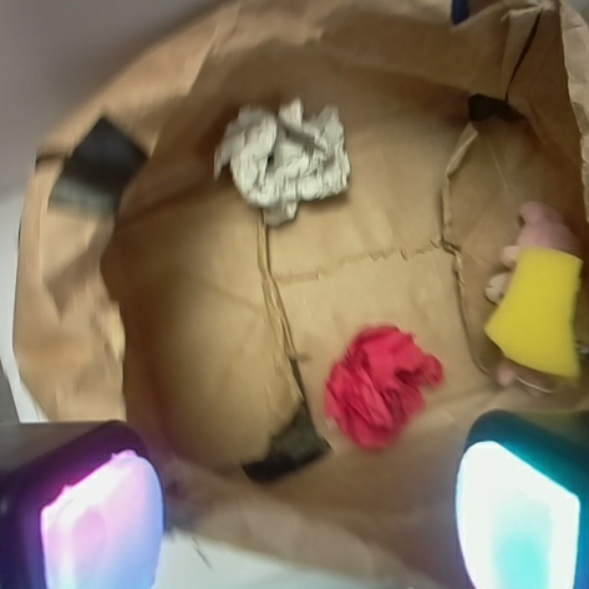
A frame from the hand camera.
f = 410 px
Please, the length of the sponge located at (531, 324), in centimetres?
5.5 centimetres.

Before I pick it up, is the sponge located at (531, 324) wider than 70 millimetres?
Nope.

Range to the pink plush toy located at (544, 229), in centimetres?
22.9 centimetres.

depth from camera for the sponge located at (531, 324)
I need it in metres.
0.182 metres.

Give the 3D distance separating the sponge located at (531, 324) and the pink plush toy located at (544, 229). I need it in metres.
0.079 metres.

